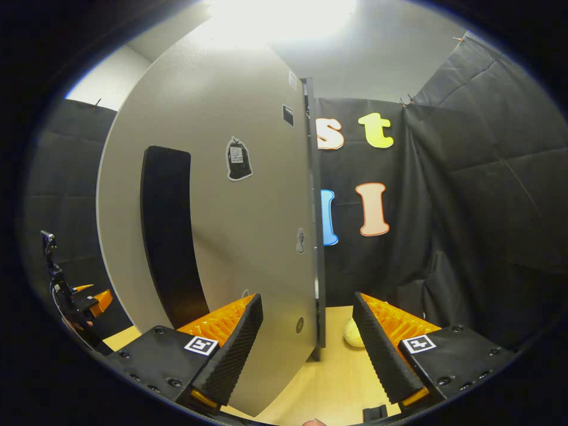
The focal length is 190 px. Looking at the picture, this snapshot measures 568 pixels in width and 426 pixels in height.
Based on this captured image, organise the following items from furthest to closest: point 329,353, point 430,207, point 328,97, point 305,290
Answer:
point 328,97 → point 430,207 → point 329,353 → point 305,290

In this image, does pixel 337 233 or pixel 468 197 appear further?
pixel 337 233

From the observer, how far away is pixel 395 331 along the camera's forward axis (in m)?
0.073

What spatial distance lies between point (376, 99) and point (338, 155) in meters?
0.576

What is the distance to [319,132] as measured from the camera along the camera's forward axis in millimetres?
905

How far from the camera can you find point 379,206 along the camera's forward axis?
0.861 meters

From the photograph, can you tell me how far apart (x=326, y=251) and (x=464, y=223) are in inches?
25.99

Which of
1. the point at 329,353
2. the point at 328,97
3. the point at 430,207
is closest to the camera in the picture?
the point at 329,353

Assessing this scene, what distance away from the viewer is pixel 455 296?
50.4 centimetres

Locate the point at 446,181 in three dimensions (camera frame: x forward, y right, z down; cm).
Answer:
(58.9, 69.5, -16.2)

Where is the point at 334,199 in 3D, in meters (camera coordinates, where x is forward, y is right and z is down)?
(0.893, 0.244, -0.074)

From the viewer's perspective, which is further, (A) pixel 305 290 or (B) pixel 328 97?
(B) pixel 328 97

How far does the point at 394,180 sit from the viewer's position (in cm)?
85.3

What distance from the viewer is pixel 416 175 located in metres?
0.796

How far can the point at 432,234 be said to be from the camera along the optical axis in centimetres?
72.2

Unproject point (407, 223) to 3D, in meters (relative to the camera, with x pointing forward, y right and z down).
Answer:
(0.816, 0.624, 0.057)

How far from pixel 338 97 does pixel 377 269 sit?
116.2 cm

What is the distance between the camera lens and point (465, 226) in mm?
490

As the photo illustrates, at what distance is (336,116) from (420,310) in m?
1.309

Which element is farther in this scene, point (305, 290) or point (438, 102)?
point (438, 102)

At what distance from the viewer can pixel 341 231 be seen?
2.891 feet

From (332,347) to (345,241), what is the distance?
56.2 centimetres

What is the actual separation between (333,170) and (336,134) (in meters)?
0.240
